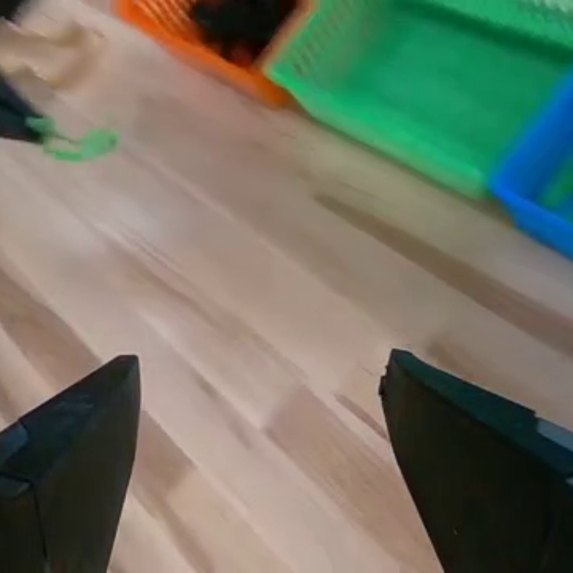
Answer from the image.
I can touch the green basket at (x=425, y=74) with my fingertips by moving 120mm right, 68mm up and 259mm forward.
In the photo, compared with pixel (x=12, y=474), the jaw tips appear higher.
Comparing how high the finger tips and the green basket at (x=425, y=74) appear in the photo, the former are lower.
